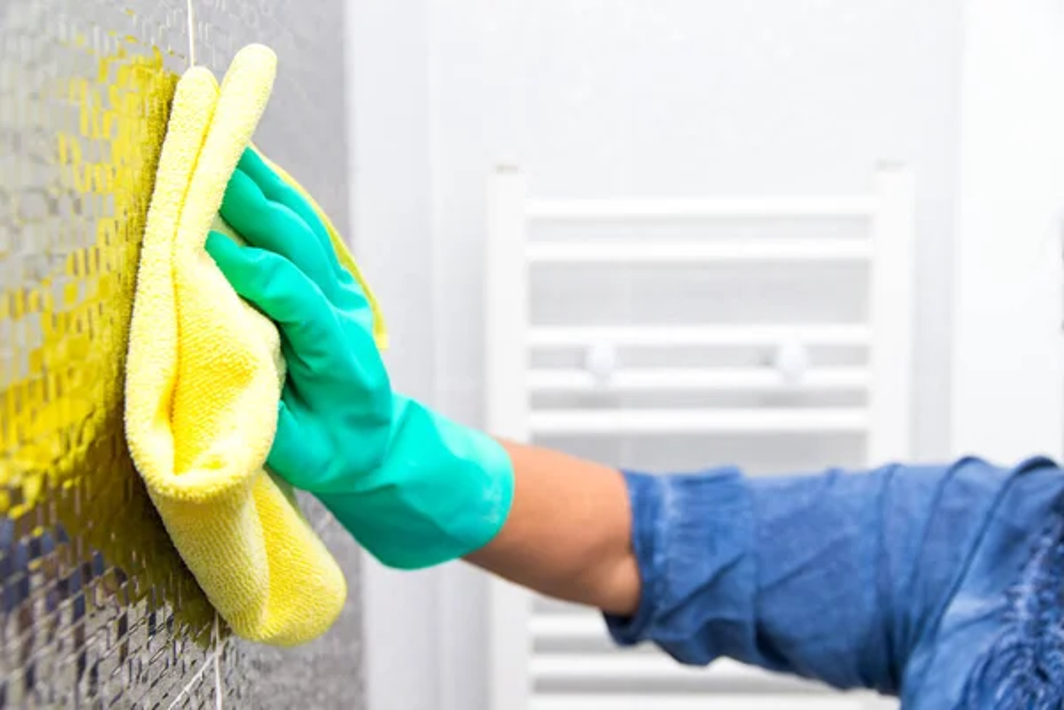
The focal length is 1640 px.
Work out how far the yellow microfiber cloth at pixel x=217, y=380 is from the camera's viewpoint. A rough figure will do.
812 millimeters
What depth does the camera see the green rubber glove at? A rough figure will do.
937 millimeters
Tell me the distance from the viewpoint to the surface at x=770, y=528. A rough figure will do.
1233 millimeters
The surface at x=555, y=575 — depth? A rough figure will do.
1183 millimeters
From where the camera stands, is the surface at x=664, y=570 or the surface at x=38, y=116 closer?
The surface at x=38, y=116
Between the yellow microfiber cloth at pixel x=217, y=380 and the green rubber glove at pixel x=353, y=396, what's the distance? A rough figure will do.
137 millimeters
